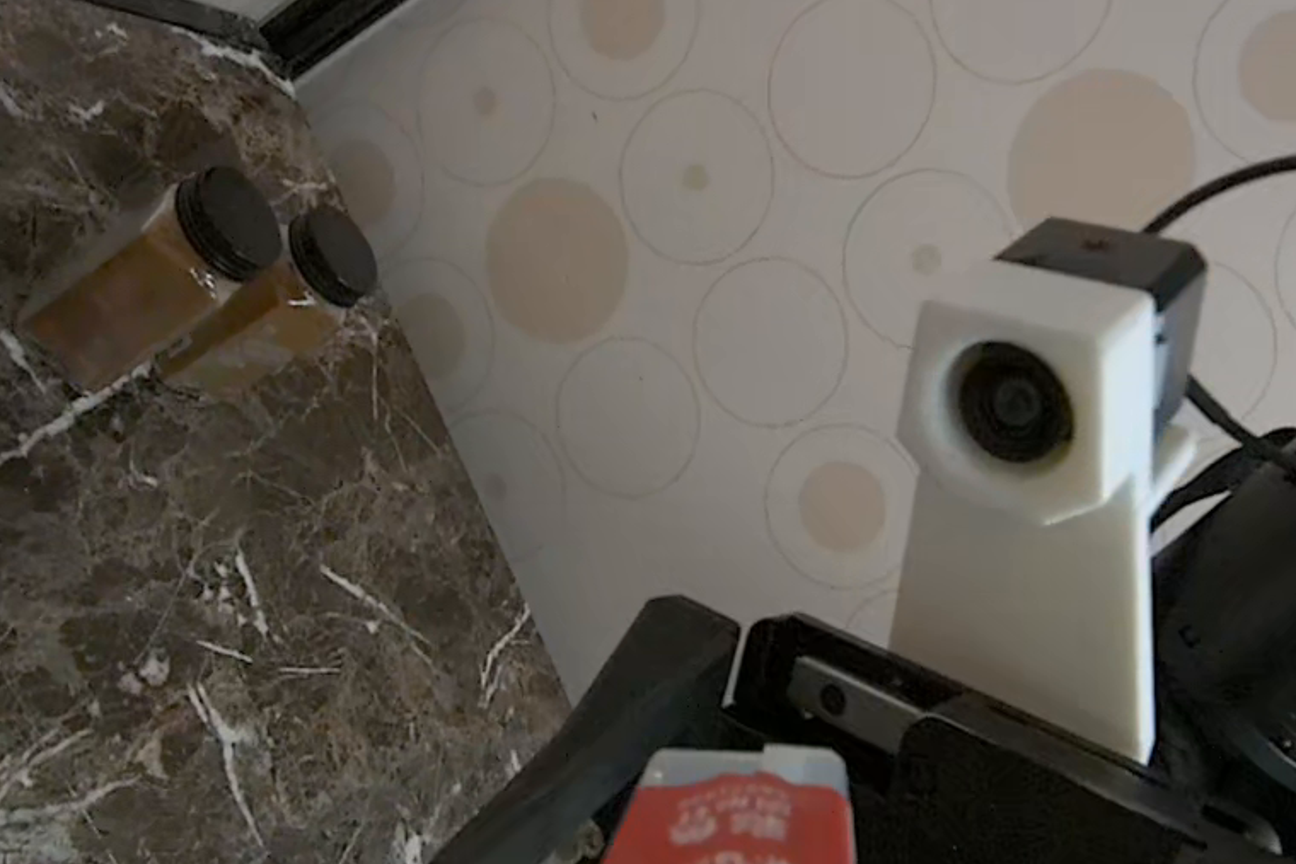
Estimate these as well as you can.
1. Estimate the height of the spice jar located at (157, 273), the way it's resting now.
It stands 4.2 inches high.
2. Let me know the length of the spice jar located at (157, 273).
Maybe 4.3 inches.
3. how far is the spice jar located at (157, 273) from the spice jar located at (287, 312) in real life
Estimated: 2.6 inches.
